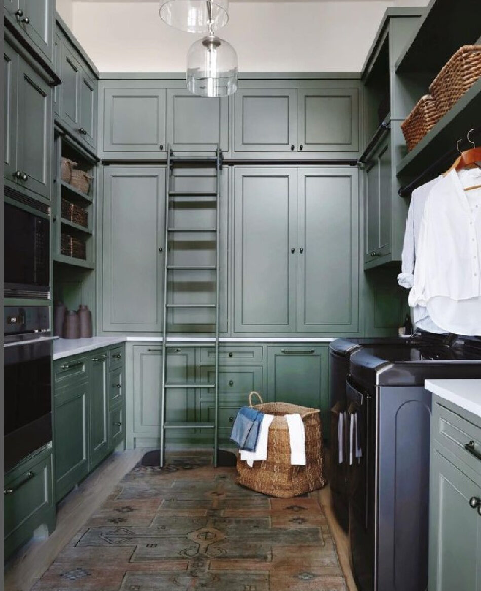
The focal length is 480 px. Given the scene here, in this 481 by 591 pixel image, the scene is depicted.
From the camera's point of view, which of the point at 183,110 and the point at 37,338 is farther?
the point at 183,110

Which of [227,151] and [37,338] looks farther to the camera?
[227,151]

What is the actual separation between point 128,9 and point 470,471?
417cm

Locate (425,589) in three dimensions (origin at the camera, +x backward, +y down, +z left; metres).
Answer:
(-1.63, 1.00, -0.63)

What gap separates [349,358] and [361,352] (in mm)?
131

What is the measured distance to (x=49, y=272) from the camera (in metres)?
2.30

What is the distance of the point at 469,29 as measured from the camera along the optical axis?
2.32 metres

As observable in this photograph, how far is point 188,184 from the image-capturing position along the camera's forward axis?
3668 mm

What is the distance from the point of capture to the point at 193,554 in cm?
211

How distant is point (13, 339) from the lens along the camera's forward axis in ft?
6.53

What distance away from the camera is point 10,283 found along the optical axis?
1.97 meters

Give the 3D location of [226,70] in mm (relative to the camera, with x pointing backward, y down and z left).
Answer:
(-2137, -999, 63)

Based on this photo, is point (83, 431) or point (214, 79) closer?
point (214, 79)

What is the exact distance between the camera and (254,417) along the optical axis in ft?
9.11

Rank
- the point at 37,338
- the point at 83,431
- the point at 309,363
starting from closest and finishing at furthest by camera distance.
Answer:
the point at 37,338 → the point at 83,431 → the point at 309,363

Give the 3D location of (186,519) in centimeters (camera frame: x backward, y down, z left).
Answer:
(-245, 114, 28)

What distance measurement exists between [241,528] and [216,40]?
7.44 ft

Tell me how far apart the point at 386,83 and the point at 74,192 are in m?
2.41

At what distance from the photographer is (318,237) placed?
362cm

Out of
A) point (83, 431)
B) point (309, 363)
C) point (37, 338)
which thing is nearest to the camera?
point (37, 338)

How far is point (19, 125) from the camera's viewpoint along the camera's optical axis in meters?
2.05

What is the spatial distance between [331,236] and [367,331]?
76cm

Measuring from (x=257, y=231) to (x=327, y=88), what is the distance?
118 centimetres
